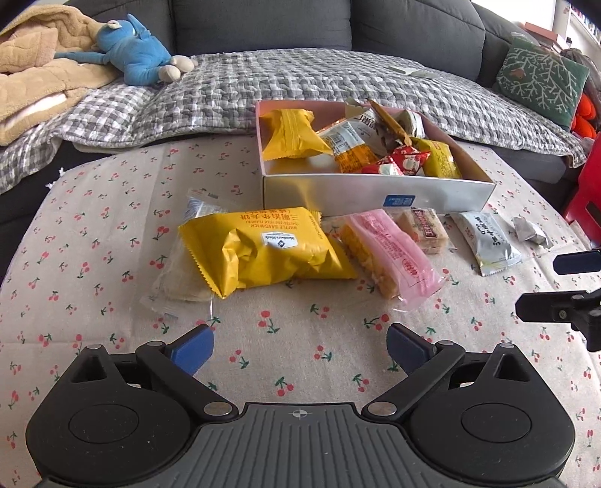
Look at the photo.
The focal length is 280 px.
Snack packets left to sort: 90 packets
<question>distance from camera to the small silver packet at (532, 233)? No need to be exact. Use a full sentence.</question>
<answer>From the viewpoint of this photo, the small silver packet at (532, 233) is 24 centimetres away.</answer>
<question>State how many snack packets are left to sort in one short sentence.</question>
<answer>There are 90 packets left to sort.</answer>
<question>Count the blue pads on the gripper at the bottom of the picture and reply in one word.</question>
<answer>Two</answer>
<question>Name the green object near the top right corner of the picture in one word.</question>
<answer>Cushion</answer>
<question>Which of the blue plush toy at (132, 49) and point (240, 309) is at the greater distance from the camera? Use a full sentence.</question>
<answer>Of the blue plush toy at (132, 49) and point (240, 309), the one with the larger depth is the blue plush toy at (132, 49).</answer>
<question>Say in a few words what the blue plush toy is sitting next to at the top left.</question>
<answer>A tan blanket</answer>
